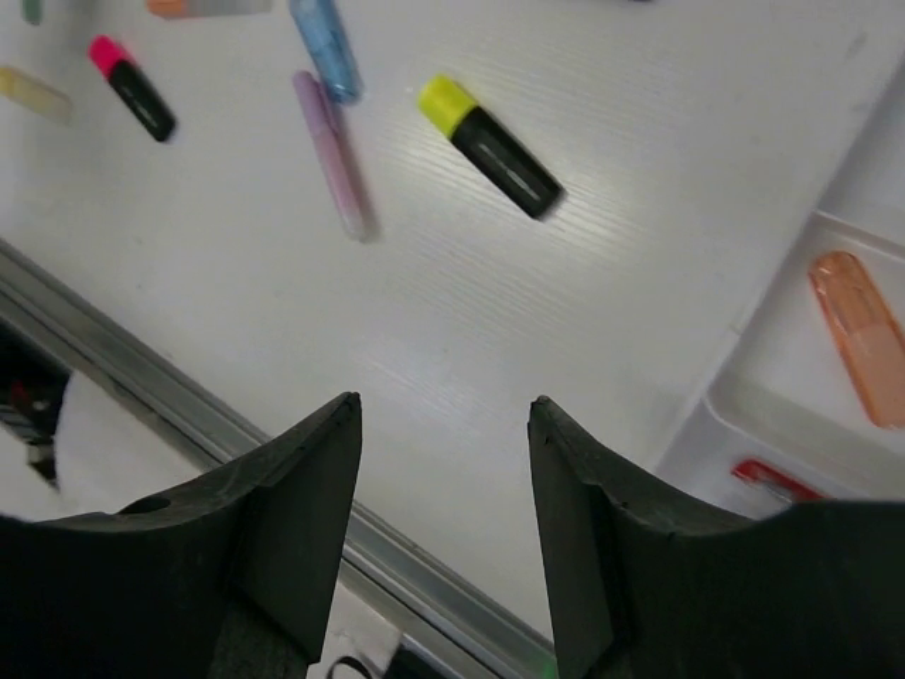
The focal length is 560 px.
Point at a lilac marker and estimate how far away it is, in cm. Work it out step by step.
Pixel: (330, 153)
Edge pixels: (301, 71), (363, 239)
Apparent span = sqrt((363 - 301)^2 + (239 - 71)^2) = 179 px
Physical span: about 12.0 cm
Distance from the camera = focal length * physical span / apparent span = 560 * 12.0 / 179 = 37.5 cm
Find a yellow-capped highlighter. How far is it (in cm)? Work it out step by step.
Pixel: (491, 144)
Edge pixels: (425, 84), (553, 208)
Apparent span = sqrt((553 - 425)^2 + (208 - 84)^2) = 178 px
Physical span: about 10.9 cm
Distance from the camera = focal length * physical span / apparent span = 560 * 10.9 / 178 = 34.3 cm
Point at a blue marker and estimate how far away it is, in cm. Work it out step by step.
Pixel: (325, 44)
Edge pixels: (310, 56), (348, 41)
Apparent span = sqrt((348 - 310)^2 + (56 - 41)^2) = 41 px
Physical span: about 2.8 cm
Distance from the camera = focal length * physical span / apparent span = 560 * 2.8 / 41 = 38.2 cm
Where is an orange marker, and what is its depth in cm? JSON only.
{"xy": [859, 337], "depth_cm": 25.5}
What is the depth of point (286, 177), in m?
0.41
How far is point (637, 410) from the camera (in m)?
0.32
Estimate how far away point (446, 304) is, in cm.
36.1
